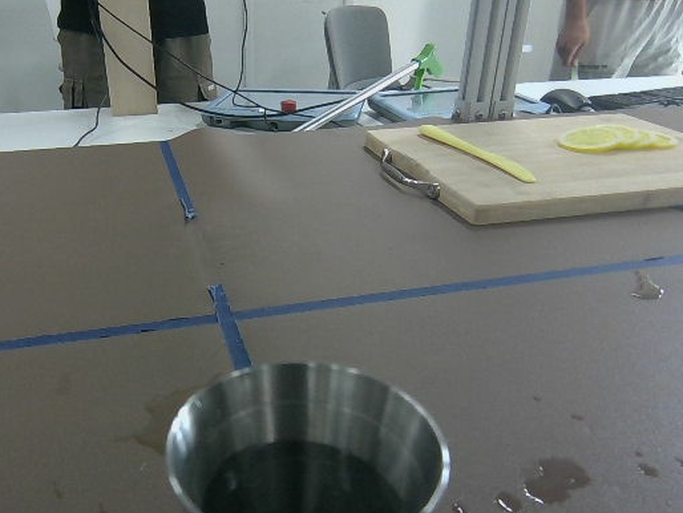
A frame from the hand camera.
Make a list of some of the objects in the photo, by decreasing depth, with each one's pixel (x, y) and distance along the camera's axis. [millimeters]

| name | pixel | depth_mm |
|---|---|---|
| gray chair | [356, 37] | 2082 |
| black computer mouse | [565, 100] | 1252 |
| yellow lemon slice | [659, 140] | 621 |
| yellow lemon slice | [594, 138] | 612 |
| yellow knife | [521, 173] | 535 |
| wooden cutting board | [568, 184] | 520 |

